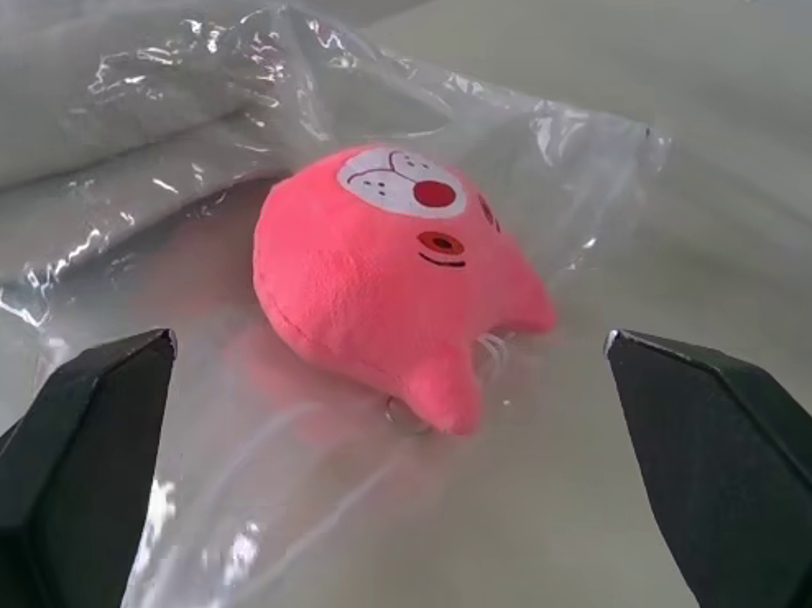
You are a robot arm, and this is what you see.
**The toy less wide than 14 centimetres? Yes or no?**
yes

**distance from the toy to the cap? I need it in cm. Tell me briefly.**
About 12.5 centimetres, straight-line.

**what is distance of the toy to the camera
I need it in cm. Answer in a sentence.**
I'd estimate 16.9 centimetres.

